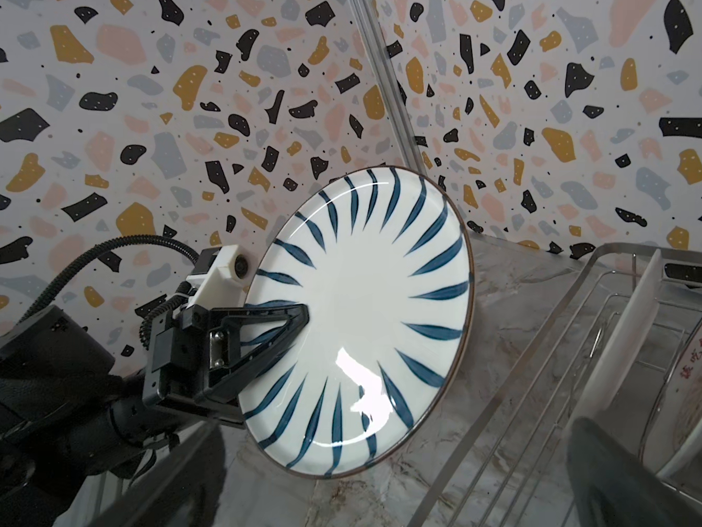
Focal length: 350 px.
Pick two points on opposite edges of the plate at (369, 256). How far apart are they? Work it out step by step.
True span ≈ 19.7 cm
Opposite edges: (345, 474), (370, 168)
Apparent span = √((370 − 345)² + (474 − 168)²) = 307 px
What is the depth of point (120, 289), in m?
0.595
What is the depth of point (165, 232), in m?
0.617
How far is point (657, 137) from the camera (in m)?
0.433
